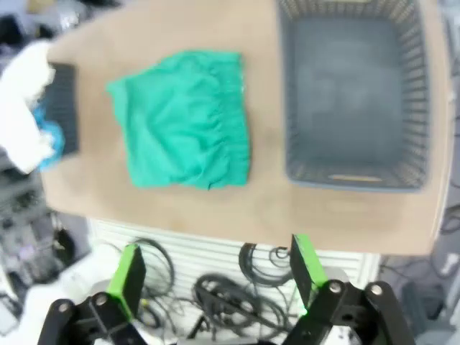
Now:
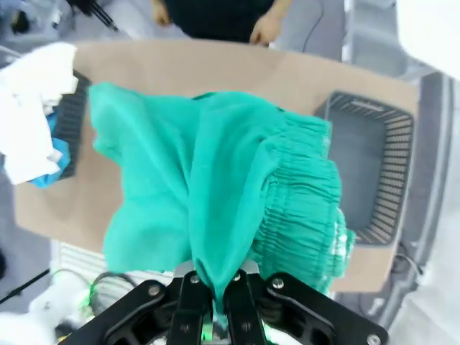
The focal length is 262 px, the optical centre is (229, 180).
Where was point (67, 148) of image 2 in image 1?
[60, 131]
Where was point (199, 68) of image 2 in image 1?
[159, 19]
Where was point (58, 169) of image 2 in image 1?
[53, 151]
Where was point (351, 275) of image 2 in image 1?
[384, 232]
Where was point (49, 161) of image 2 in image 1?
[43, 146]
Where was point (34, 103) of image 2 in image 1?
[20, 102]
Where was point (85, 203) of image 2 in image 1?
[94, 177]
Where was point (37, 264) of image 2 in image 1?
hidden
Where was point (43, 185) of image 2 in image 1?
[46, 168]
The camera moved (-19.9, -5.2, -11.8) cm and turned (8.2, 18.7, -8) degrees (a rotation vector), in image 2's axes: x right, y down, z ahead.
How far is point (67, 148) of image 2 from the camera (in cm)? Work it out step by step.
Same point in image 1: (60, 131)
Lens distortion: too large to triangulate
Estimated depth ≈ 54.0 cm
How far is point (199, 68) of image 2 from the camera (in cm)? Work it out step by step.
Same point in image 1: (159, 19)
Lens distortion: too large to triangulate
Estimated depth ≈ 59.8 cm
